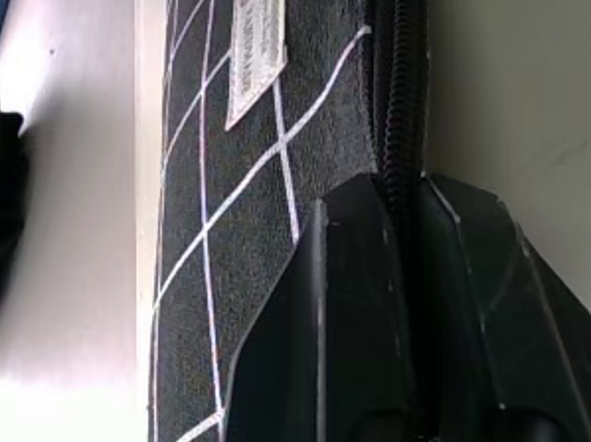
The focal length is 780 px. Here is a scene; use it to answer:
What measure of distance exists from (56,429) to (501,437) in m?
0.274

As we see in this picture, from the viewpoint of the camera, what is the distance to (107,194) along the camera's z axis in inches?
12.20

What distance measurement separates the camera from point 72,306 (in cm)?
32.2

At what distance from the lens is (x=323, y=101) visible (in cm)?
13.2

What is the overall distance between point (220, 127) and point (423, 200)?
8.6 centimetres

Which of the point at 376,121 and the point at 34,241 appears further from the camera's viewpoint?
the point at 34,241

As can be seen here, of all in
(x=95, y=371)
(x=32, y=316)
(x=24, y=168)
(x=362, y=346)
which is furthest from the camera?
(x=24, y=168)

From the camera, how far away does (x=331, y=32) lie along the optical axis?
13.7cm

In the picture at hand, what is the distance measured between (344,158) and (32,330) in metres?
0.284

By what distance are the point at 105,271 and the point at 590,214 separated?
0.215 metres

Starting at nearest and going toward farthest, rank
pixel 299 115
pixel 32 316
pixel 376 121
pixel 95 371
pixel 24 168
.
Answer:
pixel 376 121, pixel 299 115, pixel 95 371, pixel 32 316, pixel 24 168

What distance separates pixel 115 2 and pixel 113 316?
15.8cm

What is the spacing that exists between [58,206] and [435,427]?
0.324 meters

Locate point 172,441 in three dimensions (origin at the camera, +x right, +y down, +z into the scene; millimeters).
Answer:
(-24, 43, 158)

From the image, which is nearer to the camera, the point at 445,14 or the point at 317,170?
the point at 317,170

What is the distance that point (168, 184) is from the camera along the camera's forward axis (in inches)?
7.71

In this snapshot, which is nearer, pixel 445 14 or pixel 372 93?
pixel 372 93

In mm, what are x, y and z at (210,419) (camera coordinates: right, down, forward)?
(-15, 36, 145)

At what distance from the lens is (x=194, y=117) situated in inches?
7.54

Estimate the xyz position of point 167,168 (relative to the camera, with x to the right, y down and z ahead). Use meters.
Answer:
(-0.032, -0.014, 0.201)

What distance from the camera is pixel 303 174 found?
133 mm

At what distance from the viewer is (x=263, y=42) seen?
164 millimetres

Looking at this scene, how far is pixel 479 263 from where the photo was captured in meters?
0.075
